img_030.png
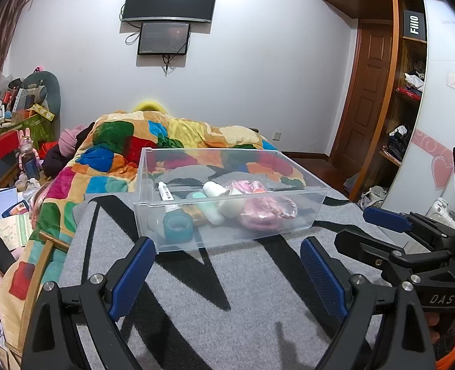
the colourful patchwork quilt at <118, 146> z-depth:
60 centimetres
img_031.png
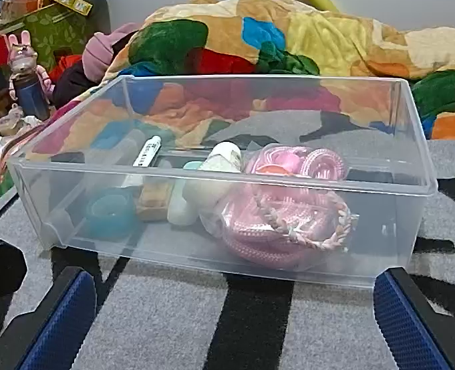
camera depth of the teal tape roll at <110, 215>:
25 centimetres
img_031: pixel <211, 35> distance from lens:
77 centimetres
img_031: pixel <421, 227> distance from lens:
26 centimetres
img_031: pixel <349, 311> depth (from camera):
21 centimetres
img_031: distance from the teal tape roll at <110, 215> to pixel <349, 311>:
15 centimetres
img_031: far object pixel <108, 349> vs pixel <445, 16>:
Pixel <445, 16>
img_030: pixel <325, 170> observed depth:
213 centimetres
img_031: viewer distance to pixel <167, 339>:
21 centimetres
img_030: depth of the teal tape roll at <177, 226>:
19 centimetres
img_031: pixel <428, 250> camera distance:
24 centimetres
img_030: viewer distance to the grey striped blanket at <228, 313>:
16 centimetres
